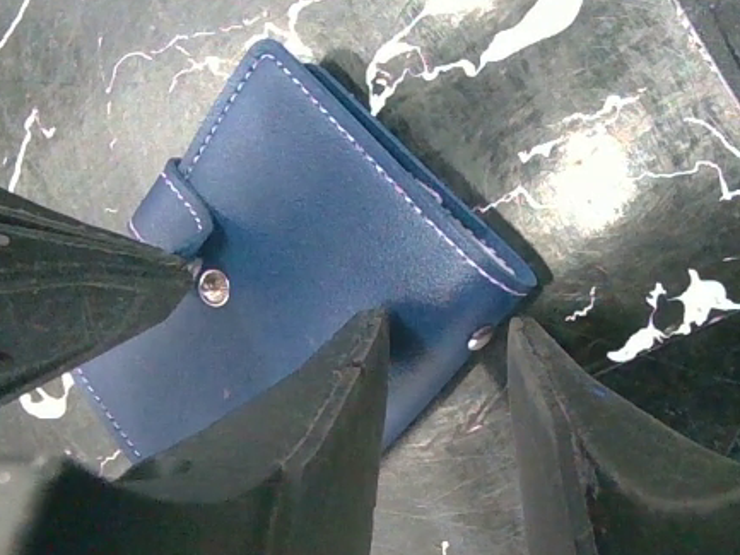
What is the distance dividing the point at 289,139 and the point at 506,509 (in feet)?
0.30

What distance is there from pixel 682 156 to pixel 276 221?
0.274 ft

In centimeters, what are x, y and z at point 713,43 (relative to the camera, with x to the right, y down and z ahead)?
(6.5, -4.4, 13.0)

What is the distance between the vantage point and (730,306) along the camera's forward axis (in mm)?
132

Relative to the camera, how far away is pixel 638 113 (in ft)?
0.44

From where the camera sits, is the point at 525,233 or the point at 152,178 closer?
the point at 525,233

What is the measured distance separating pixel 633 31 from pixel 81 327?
0.387 ft

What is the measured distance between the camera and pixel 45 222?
0.14m

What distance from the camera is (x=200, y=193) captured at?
170 mm

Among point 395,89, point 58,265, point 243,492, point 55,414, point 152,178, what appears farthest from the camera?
point 55,414

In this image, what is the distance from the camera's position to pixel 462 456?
166 millimetres

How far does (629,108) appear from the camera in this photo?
136mm

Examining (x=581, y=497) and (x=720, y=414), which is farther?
(x=720, y=414)

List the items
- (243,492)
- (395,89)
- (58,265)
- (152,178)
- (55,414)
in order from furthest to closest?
(55,414)
(152,178)
(395,89)
(58,265)
(243,492)

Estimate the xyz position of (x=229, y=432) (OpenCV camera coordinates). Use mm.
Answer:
(-16, 18, 91)

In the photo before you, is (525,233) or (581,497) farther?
(525,233)

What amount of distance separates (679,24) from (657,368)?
66 mm

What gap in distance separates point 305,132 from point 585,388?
0.08m

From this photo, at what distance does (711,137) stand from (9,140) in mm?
193

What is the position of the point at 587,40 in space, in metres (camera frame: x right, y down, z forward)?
(0.042, -0.046, 0.138)

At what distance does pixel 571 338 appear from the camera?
0.15 metres

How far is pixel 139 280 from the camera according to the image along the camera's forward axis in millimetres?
147

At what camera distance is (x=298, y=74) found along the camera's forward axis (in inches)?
6.06
